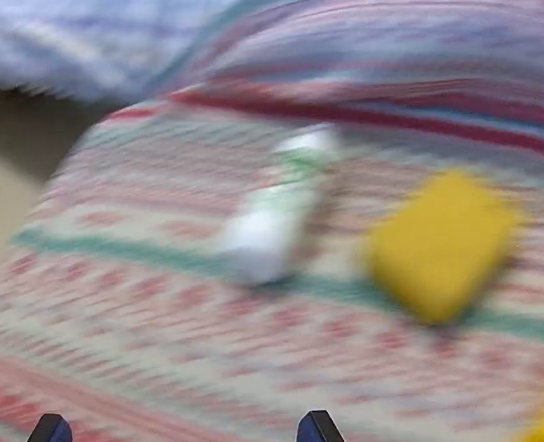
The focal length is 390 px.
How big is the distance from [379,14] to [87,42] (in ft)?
1.32

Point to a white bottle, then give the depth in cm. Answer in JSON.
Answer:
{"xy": [278, 210], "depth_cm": 24.0}

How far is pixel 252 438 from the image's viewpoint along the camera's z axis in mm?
190

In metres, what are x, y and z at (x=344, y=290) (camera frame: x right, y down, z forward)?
(0.041, 0.037, 0.244)

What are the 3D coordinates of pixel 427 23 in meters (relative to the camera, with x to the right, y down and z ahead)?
(0.106, -0.131, 0.261)

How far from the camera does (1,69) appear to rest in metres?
0.68

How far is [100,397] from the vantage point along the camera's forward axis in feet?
0.68

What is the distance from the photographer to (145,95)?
499 mm

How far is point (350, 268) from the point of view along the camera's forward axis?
0.831ft

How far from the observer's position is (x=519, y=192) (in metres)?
0.28

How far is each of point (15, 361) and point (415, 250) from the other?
24.1cm

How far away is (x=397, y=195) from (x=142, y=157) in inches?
7.79

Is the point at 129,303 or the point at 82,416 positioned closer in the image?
the point at 82,416

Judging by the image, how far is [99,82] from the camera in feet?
1.74

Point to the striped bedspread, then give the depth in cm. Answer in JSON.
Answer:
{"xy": [161, 349], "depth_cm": 22.6}

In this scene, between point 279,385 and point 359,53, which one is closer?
point 279,385

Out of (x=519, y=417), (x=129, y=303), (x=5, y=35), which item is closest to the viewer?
(x=519, y=417)

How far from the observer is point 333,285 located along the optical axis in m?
0.25

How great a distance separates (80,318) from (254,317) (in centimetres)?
10.7
